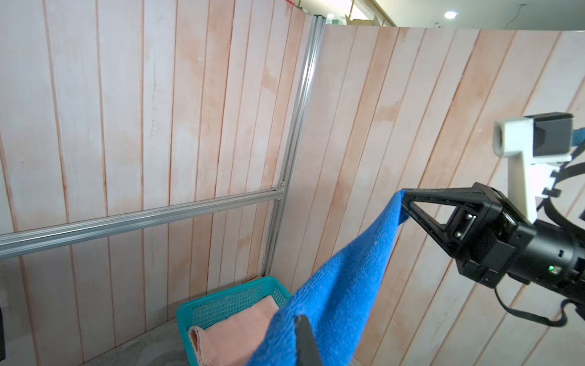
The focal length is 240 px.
depth of pixel [330, 92]	82 centimetres.
the teal basket located at [223, 297] → the folded salmon-pink towel located at [239, 328] length	11 centimetres.
depth to pixel [476, 266]	23 centimetres.
est. distance pixel [330, 92] to pixel [484, 318]	73 centimetres.
measured depth of the teal basket located at [223, 297]	79 centimetres.
